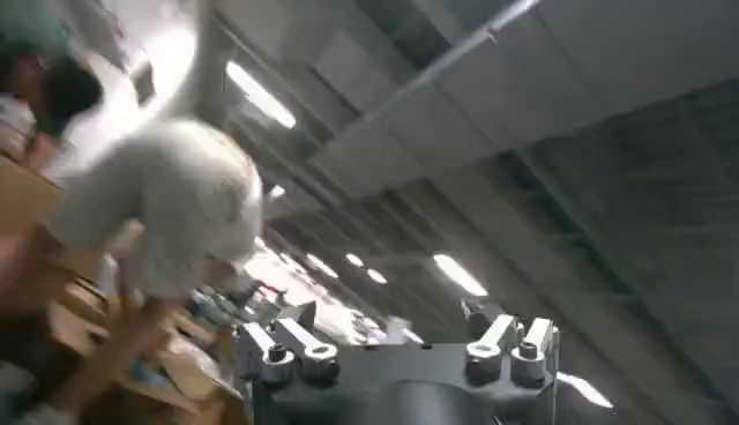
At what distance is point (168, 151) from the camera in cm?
99.9

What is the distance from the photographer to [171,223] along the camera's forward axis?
1.029 metres

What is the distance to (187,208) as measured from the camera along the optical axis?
1022 mm

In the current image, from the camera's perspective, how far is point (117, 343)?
3.554 feet

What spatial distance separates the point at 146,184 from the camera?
101.5 cm

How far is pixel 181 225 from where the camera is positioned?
1.035 metres

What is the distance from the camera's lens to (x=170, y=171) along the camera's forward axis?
99.8 cm
